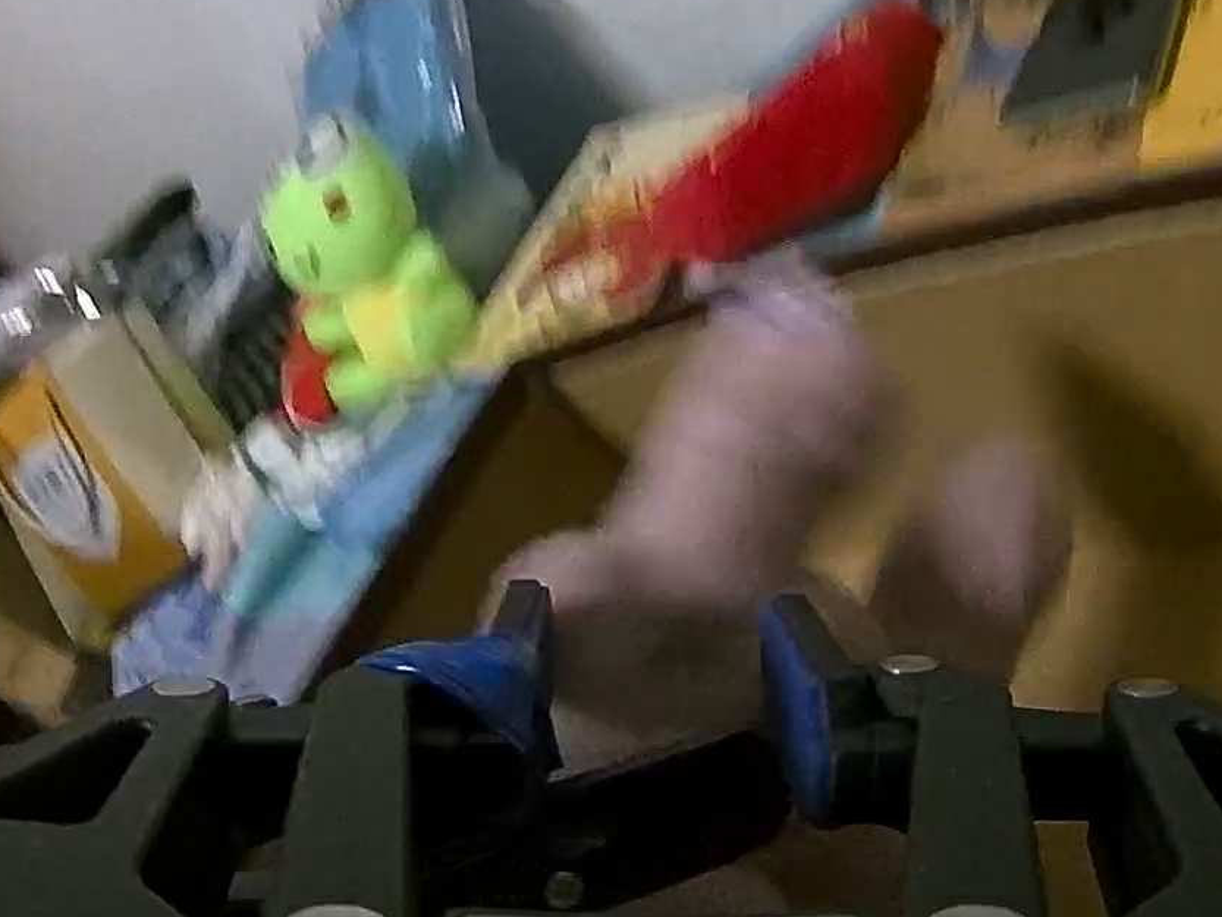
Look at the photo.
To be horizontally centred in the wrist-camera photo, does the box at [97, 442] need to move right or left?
right

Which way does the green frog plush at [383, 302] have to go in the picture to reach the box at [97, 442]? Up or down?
down

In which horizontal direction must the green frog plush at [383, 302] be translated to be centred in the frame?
right

